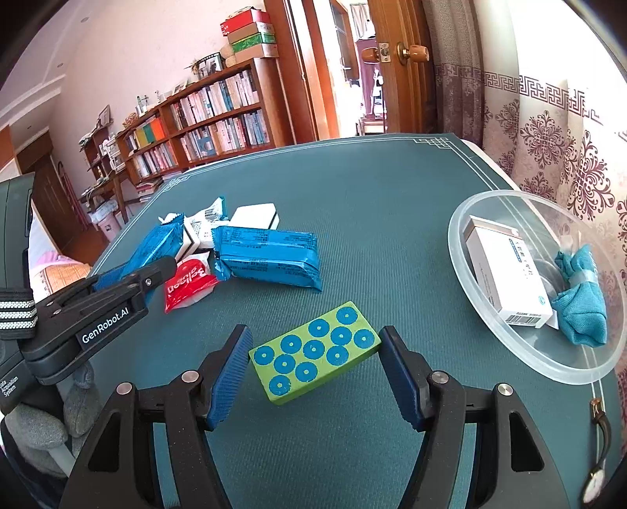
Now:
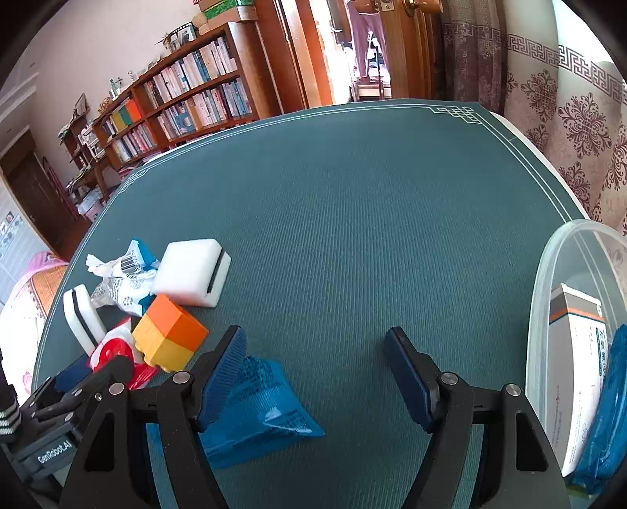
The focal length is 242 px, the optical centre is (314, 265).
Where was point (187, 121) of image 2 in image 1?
[209, 145]
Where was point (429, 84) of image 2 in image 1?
[420, 121]
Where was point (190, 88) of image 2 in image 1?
[214, 115]
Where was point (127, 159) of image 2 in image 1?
[146, 175]
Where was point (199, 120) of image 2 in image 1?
[220, 145]
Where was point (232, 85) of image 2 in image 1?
[253, 115]
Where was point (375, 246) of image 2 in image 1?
[367, 212]
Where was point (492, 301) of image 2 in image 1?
[437, 234]
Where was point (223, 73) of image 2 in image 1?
[246, 104]
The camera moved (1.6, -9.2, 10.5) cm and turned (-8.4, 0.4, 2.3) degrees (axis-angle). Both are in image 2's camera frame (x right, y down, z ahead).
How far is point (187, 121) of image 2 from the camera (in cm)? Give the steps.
Same point in image 1: (209, 145)
Lens distortion: too large to triangulate
Estimated depth ≈ 109.4 cm
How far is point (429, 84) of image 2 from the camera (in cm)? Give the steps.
Same point in image 1: (420, 121)
Lens distortion: too large to triangulate
Estimated depth ≈ 46.2 cm
